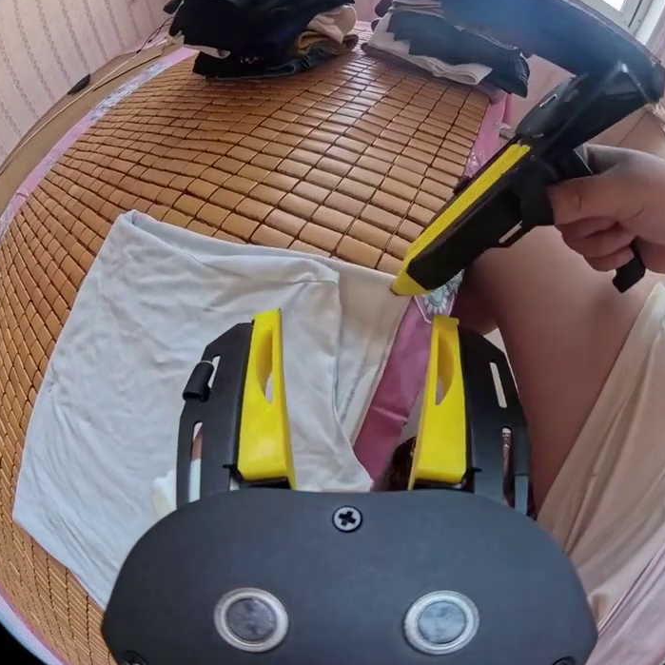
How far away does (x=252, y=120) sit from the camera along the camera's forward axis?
0.323 metres

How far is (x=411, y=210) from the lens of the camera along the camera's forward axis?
263mm

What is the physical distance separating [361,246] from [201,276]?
0.512ft

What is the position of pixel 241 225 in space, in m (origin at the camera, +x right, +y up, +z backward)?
(-0.099, 0.110, -0.263)

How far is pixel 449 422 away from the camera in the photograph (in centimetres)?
7.2

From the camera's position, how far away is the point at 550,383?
182mm

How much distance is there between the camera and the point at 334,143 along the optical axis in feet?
0.975

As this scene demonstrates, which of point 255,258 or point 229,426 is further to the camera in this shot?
point 255,258

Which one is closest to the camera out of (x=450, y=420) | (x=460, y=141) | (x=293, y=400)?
(x=450, y=420)

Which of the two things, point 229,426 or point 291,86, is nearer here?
point 229,426

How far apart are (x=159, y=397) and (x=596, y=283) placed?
1.280 feet

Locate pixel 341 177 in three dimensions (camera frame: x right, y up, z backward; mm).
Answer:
(7, 179, -279)

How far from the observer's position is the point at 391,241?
0.253 metres

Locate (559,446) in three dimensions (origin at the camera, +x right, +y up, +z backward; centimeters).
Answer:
(18.4, -10.1, -16.2)

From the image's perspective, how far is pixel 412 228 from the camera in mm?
257

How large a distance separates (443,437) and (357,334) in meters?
0.154

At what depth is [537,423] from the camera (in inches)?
7.63

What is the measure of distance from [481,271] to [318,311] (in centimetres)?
20.1

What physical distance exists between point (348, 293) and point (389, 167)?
0.182 m

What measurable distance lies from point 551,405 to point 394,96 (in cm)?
49.4

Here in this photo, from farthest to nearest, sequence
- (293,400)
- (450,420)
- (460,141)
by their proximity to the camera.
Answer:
(460,141), (293,400), (450,420)

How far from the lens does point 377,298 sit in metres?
0.227
